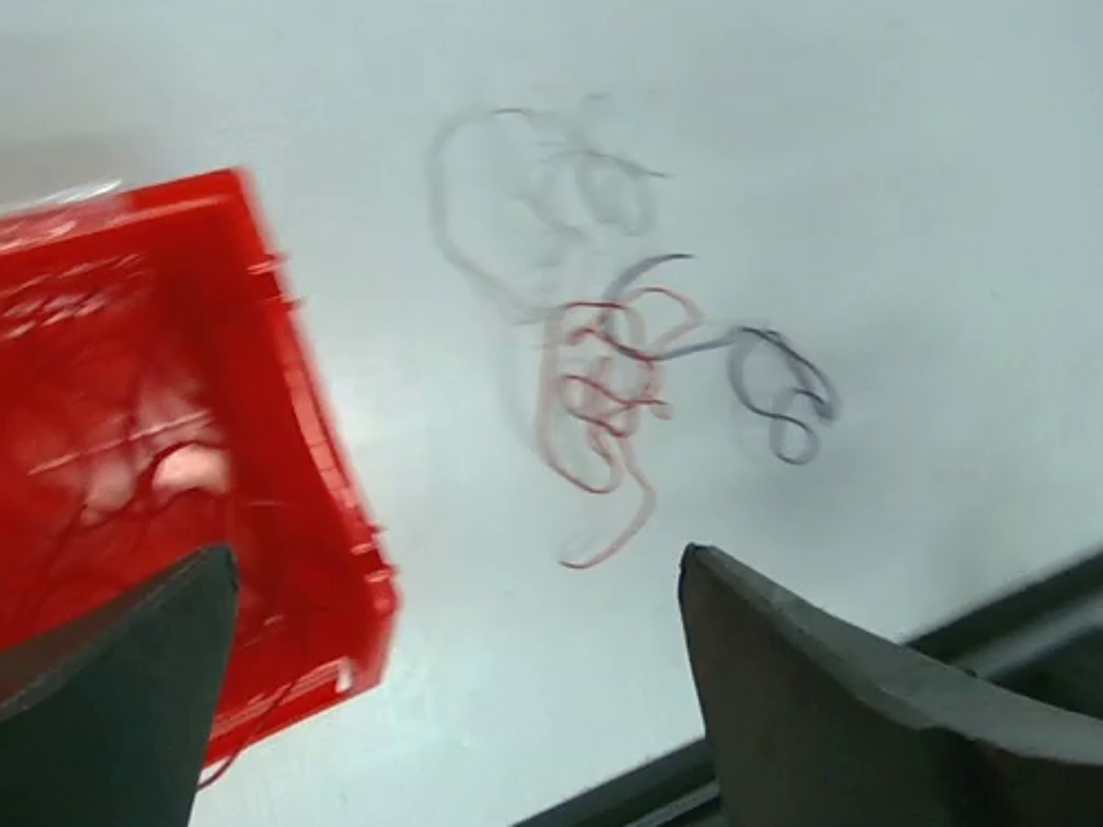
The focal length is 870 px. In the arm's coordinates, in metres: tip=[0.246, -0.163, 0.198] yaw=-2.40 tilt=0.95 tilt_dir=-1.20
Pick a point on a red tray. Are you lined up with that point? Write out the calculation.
Red tray: pixel (14, 414)
Spot straight below the gripper: (234, 501)
Gap right in the image ≈ -0.073 m
Gap up in the image ≈ 0.031 m
Image right, in the arm's axes = (cos(yaw), sin(yaw)) = (cos(-2.40), sin(-2.40)) = (-0.737, -0.675)
Image up, in the arm's axes = (-sin(yaw), cos(yaw)) = (0.675, -0.737)
Move = gap right · image right + gap up · image up = -0.073 · (-0.737, -0.675) + 0.031 · (0.675, -0.737) = (0.075, 0.026) m
Goal = tip + move = (0.246, -0.163) + (0.075, 0.026) = (0.321, -0.137) m
Distance to move = √(0.075² + 0.026²) = 0.079 m
Lined up (within 0.02 m)? 0.079 ≥ 0.02, so no
